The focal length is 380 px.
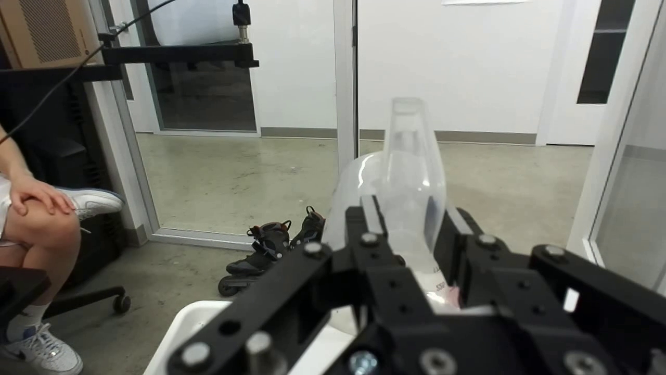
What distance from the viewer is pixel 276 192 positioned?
101.53 inches

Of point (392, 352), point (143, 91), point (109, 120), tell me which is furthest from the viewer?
point (143, 91)

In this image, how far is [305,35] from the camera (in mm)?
2889

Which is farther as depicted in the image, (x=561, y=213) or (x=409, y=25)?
(x=409, y=25)

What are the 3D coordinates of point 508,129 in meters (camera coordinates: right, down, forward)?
(1.438, -0.472, 3.122)

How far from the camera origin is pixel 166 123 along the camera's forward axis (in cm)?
379.3

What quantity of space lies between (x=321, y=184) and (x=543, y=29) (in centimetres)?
194.2

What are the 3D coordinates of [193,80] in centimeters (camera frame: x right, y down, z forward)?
(-129.8, -99.1, 354.4)

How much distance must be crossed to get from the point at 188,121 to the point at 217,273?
2351 mm

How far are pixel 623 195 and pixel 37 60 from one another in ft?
6.077

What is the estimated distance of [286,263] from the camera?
0.377 feet

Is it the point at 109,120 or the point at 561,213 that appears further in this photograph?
the point at 561,213

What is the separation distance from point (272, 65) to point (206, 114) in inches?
38.21

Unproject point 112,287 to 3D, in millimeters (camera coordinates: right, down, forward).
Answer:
(-921, 419, 1595)

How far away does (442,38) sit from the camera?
2.912 m

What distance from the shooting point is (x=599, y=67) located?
279.9 centimetres

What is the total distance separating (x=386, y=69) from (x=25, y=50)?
242.2 cm

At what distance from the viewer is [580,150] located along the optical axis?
10.045 feet

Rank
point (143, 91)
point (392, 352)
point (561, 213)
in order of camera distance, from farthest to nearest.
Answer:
point (143, 91)
point (561, 213)
point (392, 352)

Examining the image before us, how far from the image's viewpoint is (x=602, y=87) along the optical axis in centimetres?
285.6

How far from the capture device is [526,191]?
248.0 centimetres

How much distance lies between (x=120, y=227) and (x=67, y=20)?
3.446ft
